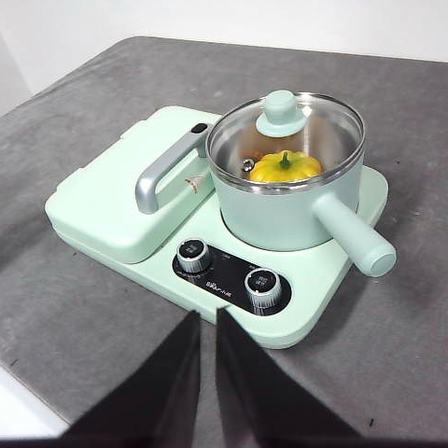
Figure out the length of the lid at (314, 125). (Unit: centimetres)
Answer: 15 cm
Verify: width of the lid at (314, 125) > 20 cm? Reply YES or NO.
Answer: NO
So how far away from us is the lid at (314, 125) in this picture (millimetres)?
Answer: 444 mm
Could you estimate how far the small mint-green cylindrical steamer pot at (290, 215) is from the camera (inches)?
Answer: 16 in
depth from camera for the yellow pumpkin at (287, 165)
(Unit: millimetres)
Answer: 442 mm
